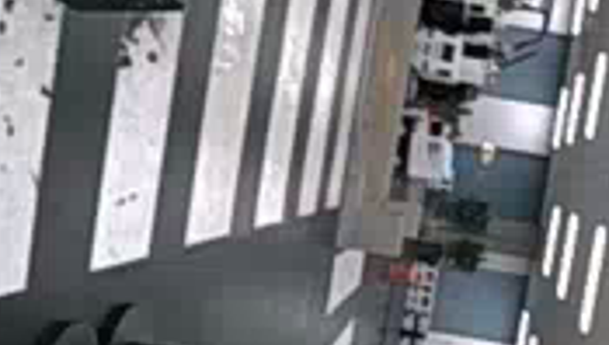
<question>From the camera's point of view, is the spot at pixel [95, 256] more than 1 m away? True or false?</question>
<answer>true</answer>
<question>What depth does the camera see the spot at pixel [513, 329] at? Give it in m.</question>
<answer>approximately 13.67 m</answer>
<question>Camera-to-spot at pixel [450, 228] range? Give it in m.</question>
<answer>approximately 13.54 m</answer>
